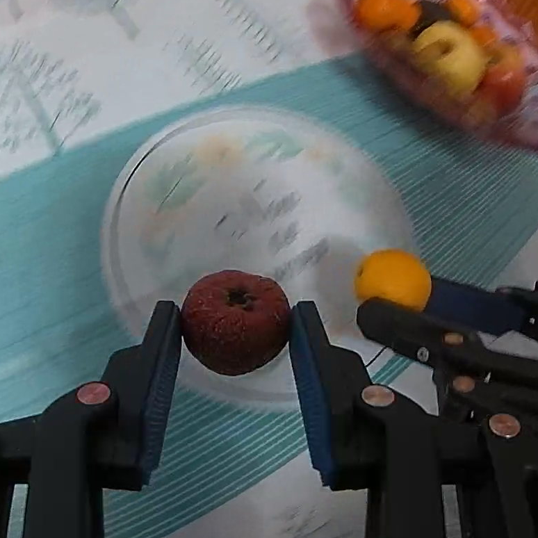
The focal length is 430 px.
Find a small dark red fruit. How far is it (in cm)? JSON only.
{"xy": [236, 314], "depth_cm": 11.5}
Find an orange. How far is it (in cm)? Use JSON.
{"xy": [395, 276], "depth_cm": 16.8}
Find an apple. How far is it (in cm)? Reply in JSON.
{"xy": [445, 51], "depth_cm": 31.3}
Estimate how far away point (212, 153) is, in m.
0.283
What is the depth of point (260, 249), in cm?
25.4
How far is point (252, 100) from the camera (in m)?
0.314
